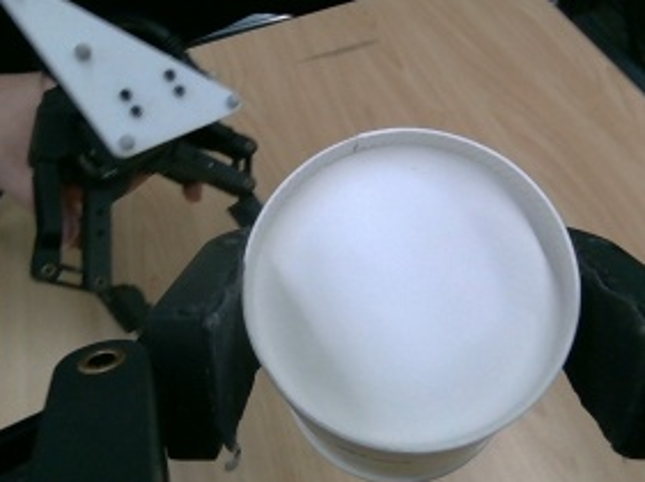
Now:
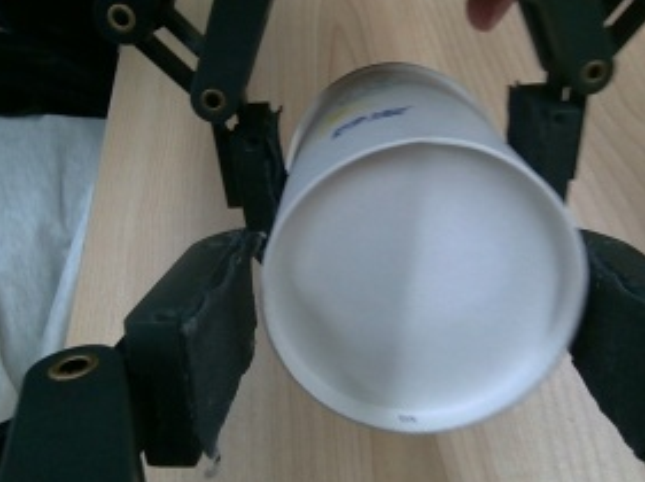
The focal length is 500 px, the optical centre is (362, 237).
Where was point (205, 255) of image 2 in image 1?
on the gripper
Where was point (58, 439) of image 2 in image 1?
on the gripper
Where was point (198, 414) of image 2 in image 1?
on the gripper
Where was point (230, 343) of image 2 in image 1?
on the gripper
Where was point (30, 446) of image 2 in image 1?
on the gripper
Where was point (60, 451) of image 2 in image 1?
on the gripper
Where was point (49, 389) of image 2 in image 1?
on the gripper
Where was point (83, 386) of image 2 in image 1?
on the gripper
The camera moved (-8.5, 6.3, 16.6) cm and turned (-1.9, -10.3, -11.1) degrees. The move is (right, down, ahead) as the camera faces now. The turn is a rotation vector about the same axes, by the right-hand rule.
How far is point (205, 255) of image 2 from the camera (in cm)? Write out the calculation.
In image 1: it moves with the camera, so can't triangulate
Depth by eye: about 8.4 cm
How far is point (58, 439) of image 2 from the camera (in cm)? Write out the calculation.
In image 1: it moves with the camera, so can't triangulate
Depth by eye: about 5.4 cm
